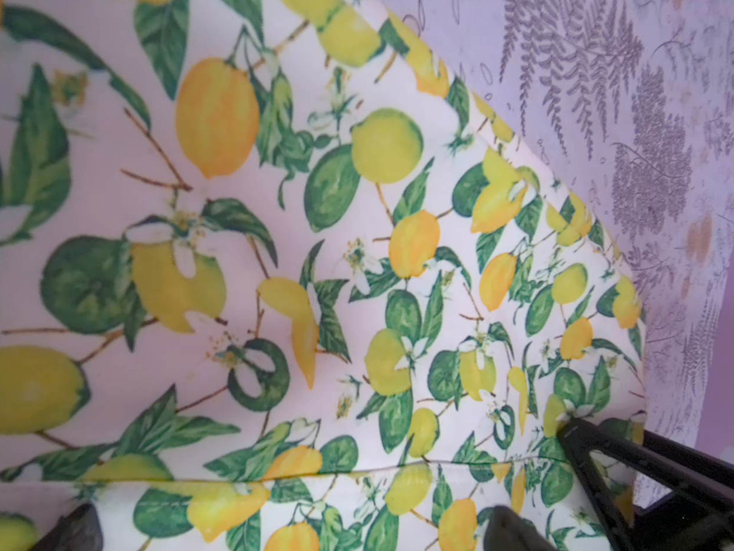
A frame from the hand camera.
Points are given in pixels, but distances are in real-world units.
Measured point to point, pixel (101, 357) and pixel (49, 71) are 2 in apart.
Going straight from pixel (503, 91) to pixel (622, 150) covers 5 in.
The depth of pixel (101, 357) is 3 in.
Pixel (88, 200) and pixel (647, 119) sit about 13 in from each other.
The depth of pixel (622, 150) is 11 in.
